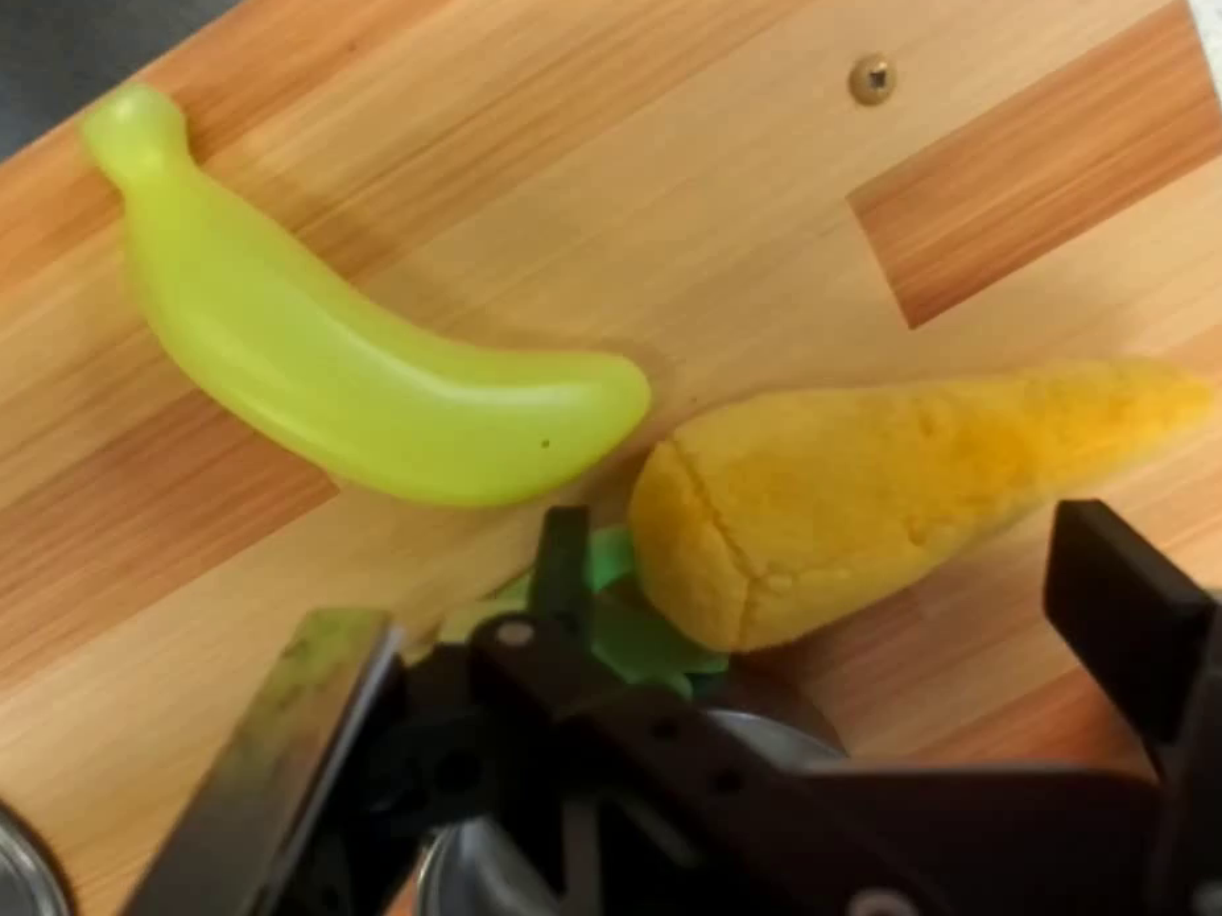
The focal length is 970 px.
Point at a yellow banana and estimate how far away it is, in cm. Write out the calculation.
Pixel: (375, 374)
Edge pixels: (123, 212), (580, 474)
Apparent span = √((580 − 123)² + (474 − 212)²) = 527 px
True span ≈ 8.4 cm
Distance from the camera = focal length × true span ÷ apparent span = 970 × 8.4 ÷ 527 = 15.5 cm
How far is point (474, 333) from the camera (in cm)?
18.0
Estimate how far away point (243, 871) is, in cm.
7.8
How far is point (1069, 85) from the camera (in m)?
0.173
